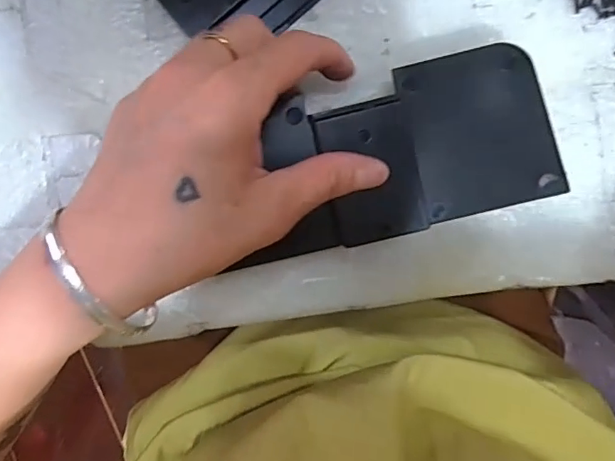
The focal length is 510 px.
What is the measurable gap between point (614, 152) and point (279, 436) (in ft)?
0.659

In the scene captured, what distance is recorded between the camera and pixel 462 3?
24.5 centimetres

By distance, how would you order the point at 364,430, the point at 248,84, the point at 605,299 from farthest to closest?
the point at 605,299 > the point at 364,430 > the point at 248,84

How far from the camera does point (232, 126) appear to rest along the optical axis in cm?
16.5

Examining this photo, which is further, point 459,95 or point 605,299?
point 605,299

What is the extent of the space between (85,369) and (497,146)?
2.295ft

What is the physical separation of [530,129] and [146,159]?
170mm

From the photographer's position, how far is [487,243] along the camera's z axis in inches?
10.33

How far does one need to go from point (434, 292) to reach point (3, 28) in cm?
24.9

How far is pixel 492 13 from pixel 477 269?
122 millimetres

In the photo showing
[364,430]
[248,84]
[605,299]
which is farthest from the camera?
[605,299]

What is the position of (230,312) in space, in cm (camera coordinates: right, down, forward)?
(-4.1, 4.0, 25.7)

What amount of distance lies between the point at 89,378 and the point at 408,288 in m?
0.640

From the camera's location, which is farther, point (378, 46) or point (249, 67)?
point (378, 46)

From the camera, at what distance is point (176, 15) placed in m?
0.222

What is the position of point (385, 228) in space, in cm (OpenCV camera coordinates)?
(3.1, -0.2, 22.6)

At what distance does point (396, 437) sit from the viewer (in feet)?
0.682

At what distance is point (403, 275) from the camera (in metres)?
0.260

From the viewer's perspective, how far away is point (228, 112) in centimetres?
16.3

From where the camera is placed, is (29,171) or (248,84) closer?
(248,84)

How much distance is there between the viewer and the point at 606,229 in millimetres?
267

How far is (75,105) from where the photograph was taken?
229mm

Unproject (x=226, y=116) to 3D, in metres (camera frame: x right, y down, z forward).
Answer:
(-0.027, -0.038, 0.163)
